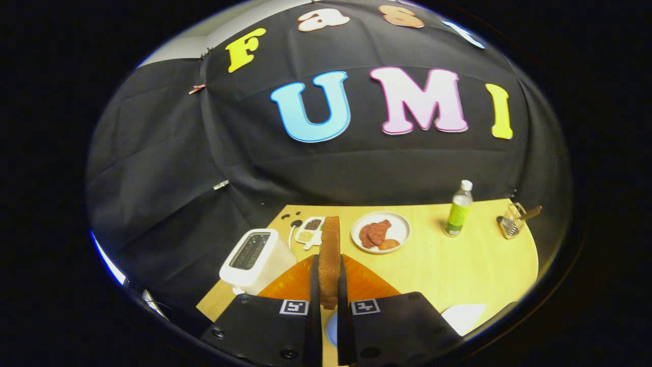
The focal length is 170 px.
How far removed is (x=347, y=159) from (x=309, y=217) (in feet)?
1.091

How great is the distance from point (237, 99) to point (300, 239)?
823mm

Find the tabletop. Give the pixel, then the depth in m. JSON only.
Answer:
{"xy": [448, 265], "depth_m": 0.332}

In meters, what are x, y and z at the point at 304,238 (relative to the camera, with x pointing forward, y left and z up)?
(0.578, 0.094, -0.202)

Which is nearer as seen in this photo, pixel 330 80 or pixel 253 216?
pixel 330 80

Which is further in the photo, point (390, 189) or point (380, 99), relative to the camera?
point (390, 189)

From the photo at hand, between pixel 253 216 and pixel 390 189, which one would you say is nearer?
pixel 390 189

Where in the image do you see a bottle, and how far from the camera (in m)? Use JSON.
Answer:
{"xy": [458, 209], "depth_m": 0.366}

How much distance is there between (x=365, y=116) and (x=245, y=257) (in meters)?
0.628

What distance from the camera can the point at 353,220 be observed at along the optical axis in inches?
25.39

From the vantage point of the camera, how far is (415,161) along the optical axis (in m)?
0.581

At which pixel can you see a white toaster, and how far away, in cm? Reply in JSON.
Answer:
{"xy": [254, 260], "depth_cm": 31.9}

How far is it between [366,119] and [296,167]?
404 mm

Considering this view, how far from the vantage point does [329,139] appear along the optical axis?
2.103ft

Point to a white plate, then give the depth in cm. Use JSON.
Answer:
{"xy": [399, 228], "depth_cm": 53.3}

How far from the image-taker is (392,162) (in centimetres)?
61.4

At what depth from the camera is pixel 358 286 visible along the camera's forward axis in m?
0.092

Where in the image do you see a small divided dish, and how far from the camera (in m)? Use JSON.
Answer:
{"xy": [309, 230], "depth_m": 0.619}

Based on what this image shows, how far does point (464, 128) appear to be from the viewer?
0.436m

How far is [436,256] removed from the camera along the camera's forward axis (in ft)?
1.239

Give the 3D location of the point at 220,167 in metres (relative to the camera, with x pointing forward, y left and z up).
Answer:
(0.858, 0.673, 0.160)

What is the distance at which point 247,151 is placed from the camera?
31.71 inches
